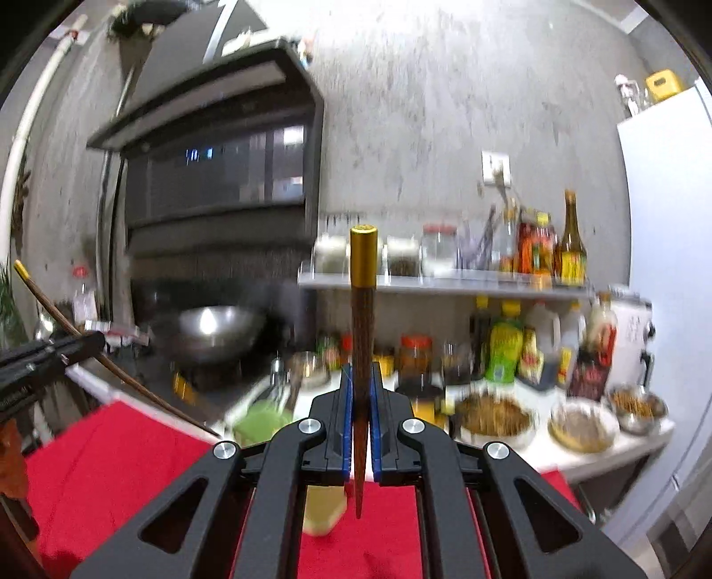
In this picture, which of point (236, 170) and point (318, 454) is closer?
point (318, 454)

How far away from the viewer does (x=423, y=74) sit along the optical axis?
61.6 cm

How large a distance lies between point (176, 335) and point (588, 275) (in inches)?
51.93

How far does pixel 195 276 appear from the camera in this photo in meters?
0.86

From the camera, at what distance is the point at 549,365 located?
0.60 m

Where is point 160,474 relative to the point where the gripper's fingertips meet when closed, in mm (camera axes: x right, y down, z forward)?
(-337, 251, 176)

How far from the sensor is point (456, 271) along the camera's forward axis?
62.3 centimetres

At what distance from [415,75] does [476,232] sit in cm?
54.8

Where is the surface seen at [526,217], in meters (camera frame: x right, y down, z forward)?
(0.453, -0.237, 0.618)

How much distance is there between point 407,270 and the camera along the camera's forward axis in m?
0.65

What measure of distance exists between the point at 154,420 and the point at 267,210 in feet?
2.10

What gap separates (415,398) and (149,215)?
1.09m

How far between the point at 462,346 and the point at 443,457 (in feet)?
2.24

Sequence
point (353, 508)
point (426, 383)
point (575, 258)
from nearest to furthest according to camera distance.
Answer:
point (353, 508) → point (426, 383) → point (575, 258)

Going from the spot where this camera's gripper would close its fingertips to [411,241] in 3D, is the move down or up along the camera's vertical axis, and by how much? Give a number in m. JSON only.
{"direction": "up", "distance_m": 0.190}

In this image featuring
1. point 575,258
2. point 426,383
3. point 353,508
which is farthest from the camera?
point 575,258

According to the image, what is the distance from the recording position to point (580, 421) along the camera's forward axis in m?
0.41

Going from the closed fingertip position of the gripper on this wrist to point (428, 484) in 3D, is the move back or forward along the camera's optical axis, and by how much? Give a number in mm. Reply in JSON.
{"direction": "back", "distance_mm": 74}

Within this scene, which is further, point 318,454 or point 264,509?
point 318,454

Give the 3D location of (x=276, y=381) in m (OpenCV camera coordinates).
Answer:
(-0.223, 0.209, 0.699)

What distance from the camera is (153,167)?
0.74 m

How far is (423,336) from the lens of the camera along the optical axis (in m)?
0.75

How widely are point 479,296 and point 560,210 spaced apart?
39.2cm

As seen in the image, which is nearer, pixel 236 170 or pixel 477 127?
pixel 477 127

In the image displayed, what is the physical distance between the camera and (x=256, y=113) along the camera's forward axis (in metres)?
0.63

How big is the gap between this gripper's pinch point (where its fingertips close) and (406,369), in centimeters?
61.5

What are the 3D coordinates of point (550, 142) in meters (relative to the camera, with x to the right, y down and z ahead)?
(0.602, -0.508, 0.592)
